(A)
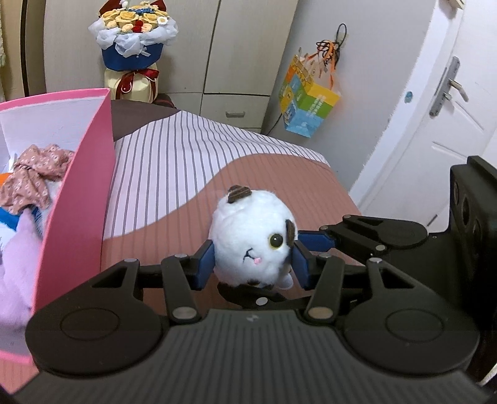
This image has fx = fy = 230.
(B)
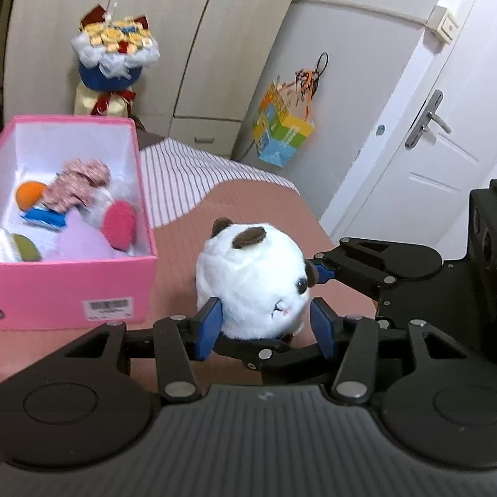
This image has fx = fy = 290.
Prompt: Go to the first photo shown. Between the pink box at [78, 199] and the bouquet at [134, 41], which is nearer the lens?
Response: pink box

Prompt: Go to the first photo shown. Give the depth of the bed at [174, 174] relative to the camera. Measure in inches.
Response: 11.6

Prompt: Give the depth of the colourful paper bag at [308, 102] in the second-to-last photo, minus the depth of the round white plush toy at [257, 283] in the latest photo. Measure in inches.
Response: 20.3

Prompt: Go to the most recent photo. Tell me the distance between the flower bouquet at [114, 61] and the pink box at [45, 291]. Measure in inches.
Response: 25.8

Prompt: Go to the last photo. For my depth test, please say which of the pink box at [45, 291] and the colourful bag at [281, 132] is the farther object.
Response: colourful bag

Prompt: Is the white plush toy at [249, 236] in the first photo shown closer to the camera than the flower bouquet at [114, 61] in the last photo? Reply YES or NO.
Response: YES

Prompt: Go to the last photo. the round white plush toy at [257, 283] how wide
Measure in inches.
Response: 2.6

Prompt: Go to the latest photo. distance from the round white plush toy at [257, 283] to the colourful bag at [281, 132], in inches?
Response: 32.3

